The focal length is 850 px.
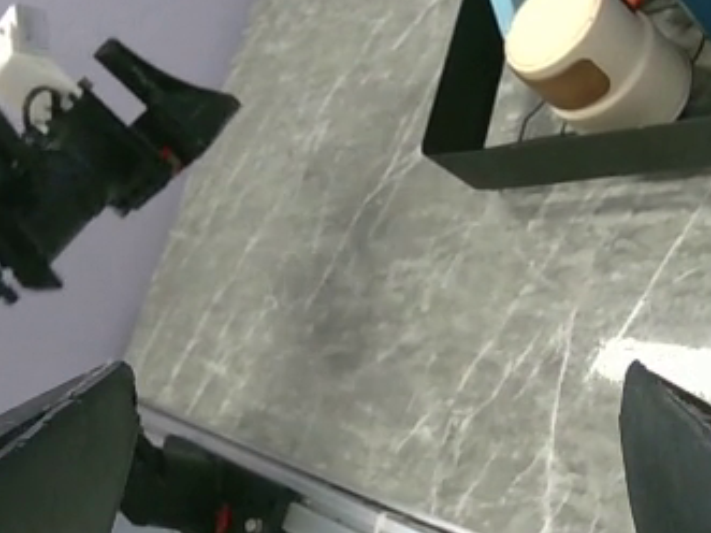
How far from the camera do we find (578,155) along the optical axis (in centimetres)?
47.8

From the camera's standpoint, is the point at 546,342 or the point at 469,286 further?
the point at 469,286

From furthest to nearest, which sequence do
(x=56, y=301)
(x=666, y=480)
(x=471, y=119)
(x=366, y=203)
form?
1. (x=56, y=301)
2. (x=366, y=203)
3. (x=471, y=119)
4. (x=666, y=480)

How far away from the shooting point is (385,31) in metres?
0.776

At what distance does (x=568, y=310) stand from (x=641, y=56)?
156mm

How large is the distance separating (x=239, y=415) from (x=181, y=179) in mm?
355

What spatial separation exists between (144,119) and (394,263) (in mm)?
211

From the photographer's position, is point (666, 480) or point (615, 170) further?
point (615, 170)

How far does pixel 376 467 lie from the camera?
0.588 meters

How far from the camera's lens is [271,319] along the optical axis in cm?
75.2

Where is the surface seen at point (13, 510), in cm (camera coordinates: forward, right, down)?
(10.6, -4.2, 3.0)

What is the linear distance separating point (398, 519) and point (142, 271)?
20.38 inches

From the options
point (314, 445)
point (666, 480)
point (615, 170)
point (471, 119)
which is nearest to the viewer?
point (666, 480)

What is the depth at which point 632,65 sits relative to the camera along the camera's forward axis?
1.442 feet

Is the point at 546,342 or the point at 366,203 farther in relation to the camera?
the point at 366,203

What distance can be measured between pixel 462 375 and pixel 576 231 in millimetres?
121

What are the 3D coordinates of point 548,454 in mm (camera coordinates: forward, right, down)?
(484, 113, 110)

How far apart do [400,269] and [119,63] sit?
0.817 ft

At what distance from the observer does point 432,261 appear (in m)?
0.619

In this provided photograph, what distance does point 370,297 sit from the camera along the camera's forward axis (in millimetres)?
658

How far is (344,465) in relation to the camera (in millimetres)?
612

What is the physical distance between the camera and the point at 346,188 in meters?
0.736

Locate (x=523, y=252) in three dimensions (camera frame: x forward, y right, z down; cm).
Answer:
(55.5, 11.1, -0.9)
